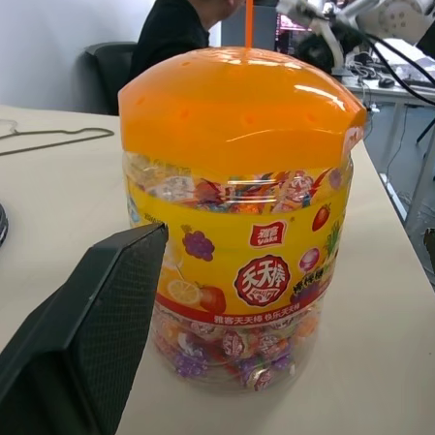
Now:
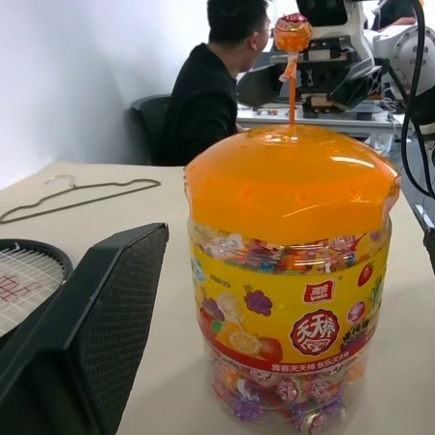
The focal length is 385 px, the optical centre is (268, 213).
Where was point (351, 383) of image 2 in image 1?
[302, 338]
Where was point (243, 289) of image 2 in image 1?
[181, 230]
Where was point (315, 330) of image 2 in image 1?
[262, 279]
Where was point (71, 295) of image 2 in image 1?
on the gripper
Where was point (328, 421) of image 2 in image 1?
[277, 377]
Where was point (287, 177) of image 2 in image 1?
[233, 97]
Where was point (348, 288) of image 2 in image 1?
[300, 232]
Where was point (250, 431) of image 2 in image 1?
[193, 388]
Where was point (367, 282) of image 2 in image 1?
[323, 227]
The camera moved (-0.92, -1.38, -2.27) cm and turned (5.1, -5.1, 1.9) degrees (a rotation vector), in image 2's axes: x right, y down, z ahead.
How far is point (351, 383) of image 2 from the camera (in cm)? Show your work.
Match in image 1: (302, 338)
Lens distortion: small
With the camera's turn undone = (302, 338) rotated by (-5.1, 5.1, -1.9) degrees = (344, 377)
Disparity in x = 344 - 351 = -7 px, too small to triangulate
Depth ≈ 22.8 cm
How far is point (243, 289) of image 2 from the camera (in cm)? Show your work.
Match in image 1: (181, 230)
Lens distortion: small
With the camera's turn undone = (181, 230) rotated by (-5.1, 5.1, -1.9) degrees = (217, 266)
Disparity in x = 217 - 243 = -26 px
Pixels from centre = 217 - 268 = -51 px
Depth = (focal length × move right - pixels from centre × move ahead) / disparity = (385 × (-0.92) - (-51) × (-2.27)) / (-26) = (-354.2 - 115.77) / (-26) = -469.97 / (-26) = 18.1 cm
